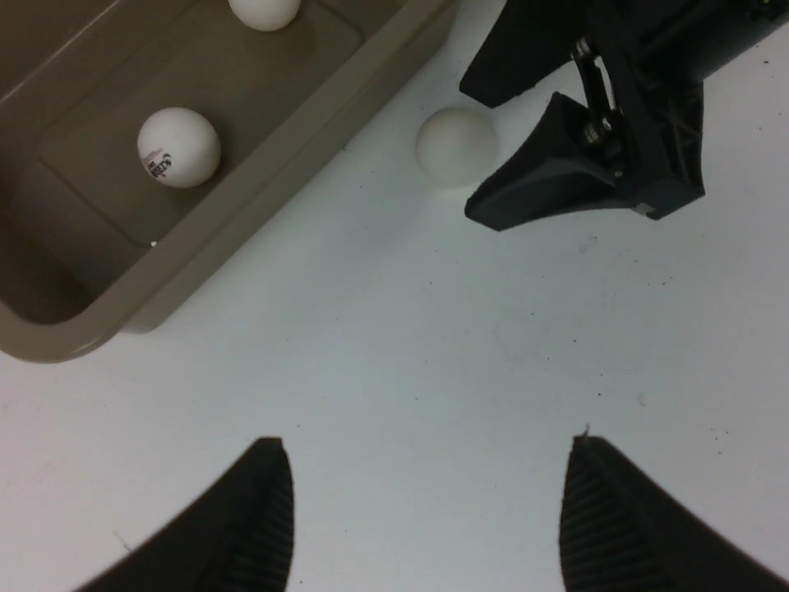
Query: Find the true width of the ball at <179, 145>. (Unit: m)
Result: Maybe 0.040m.
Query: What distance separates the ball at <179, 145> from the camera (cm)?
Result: About 37.5cm.
